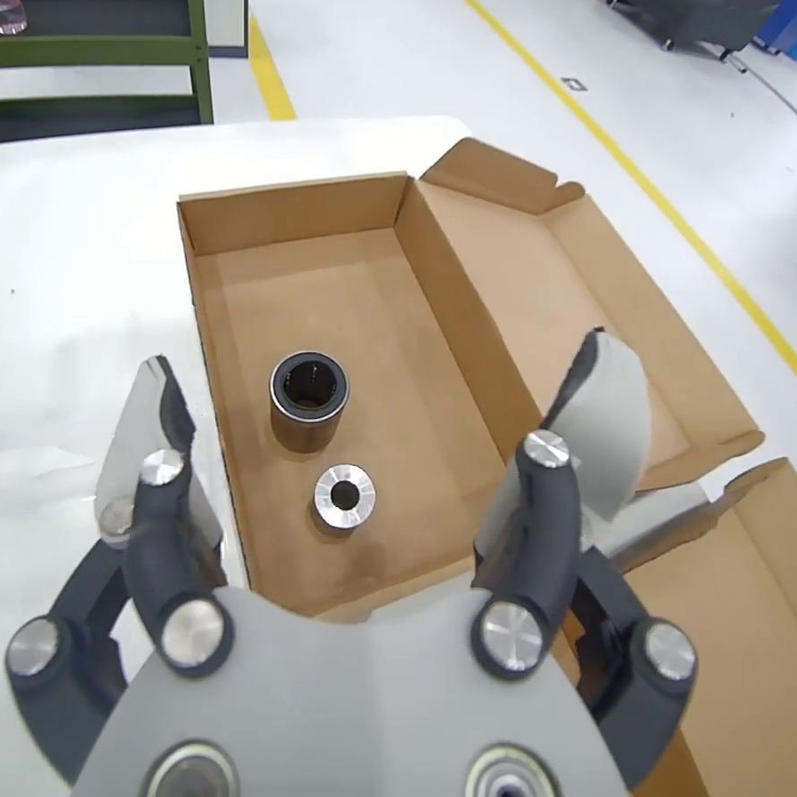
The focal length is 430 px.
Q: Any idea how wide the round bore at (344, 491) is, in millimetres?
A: 38 mm
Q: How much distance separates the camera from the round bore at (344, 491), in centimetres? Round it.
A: 27 cm
